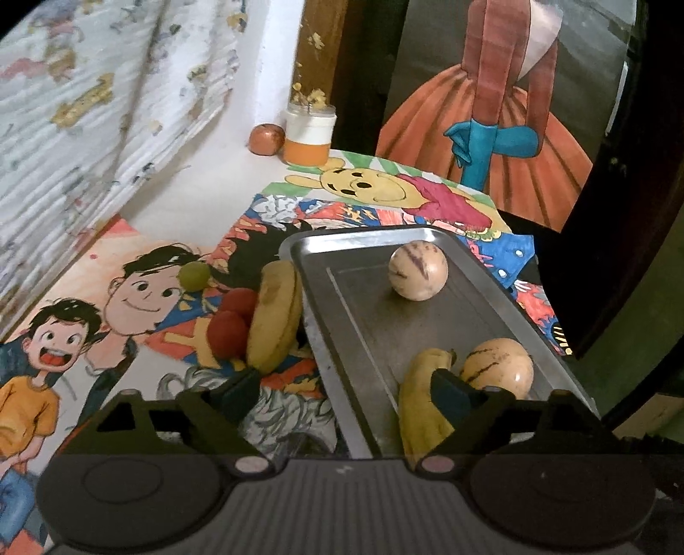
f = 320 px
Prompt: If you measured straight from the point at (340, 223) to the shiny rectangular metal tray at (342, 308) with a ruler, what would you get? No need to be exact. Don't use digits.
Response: One hundred thirty-eight millimetres

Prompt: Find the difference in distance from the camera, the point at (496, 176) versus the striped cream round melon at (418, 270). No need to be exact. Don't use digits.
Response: Four hundred eighty-three millimetres

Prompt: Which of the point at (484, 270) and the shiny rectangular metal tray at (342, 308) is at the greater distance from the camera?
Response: The point at (484, 270)

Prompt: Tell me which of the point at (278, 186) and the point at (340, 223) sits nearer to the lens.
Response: The point at (340, 223)

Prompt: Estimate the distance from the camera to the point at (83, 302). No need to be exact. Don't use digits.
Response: Two hundred six millimetres

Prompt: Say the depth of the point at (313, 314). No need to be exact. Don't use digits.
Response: Two hundred thirty-six millimetres

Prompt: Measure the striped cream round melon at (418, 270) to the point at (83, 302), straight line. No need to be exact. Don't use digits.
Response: Two hundred ninety-one millimetres

